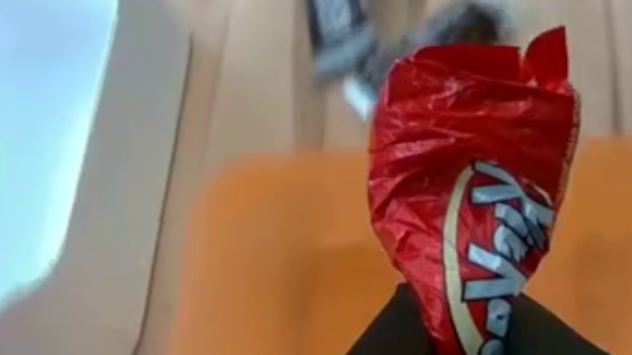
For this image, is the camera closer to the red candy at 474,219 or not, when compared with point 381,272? yes
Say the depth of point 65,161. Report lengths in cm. 29.7 cm.
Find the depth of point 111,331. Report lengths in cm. I'd say 23.1 cm.
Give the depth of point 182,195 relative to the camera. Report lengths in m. I'd estimate 0.270 m.
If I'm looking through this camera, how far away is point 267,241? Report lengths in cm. Depth: 20.9 cm.
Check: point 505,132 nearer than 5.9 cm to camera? no
